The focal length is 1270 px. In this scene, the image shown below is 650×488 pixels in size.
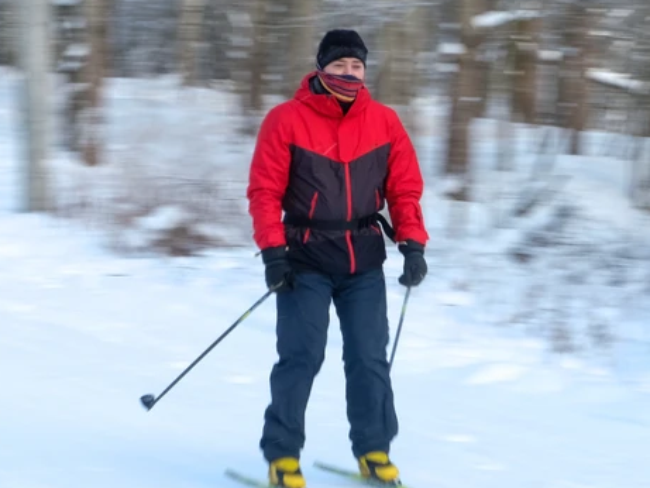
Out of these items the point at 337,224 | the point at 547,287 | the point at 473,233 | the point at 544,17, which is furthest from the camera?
the point at 544,17

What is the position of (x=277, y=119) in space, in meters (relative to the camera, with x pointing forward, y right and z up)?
(5.29, -0.20, 0.51)

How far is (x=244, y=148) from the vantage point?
14.9 meters

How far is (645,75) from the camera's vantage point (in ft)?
45.6

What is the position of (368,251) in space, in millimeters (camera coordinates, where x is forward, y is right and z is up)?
(5406, 187, -33)

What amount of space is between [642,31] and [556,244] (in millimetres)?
3098

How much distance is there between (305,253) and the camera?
17.6ft

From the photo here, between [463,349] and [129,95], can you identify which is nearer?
[463,349]

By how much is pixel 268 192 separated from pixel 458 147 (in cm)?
935

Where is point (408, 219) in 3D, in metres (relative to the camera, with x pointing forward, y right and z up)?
(5.52, 0.36, 0.11)

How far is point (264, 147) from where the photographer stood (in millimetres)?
5295

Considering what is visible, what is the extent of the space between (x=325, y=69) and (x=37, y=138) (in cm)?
797

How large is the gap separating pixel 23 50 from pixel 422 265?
8.33 meters

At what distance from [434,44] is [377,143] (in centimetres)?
1140

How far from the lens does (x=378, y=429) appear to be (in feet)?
18.0

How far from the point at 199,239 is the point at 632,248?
13.1ft

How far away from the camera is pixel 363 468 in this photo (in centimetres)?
558

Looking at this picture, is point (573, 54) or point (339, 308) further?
point (573, 54)

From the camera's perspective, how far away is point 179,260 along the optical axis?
36.4 feet

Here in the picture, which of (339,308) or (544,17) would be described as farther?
(544,17)

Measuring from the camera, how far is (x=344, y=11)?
14.6m

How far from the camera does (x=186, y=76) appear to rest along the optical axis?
19697 millimetres

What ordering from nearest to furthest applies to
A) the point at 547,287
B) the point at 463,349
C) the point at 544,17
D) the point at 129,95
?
the point at 463,349 → the point at 547,287 → the point at 544,17 → the point at 129,95
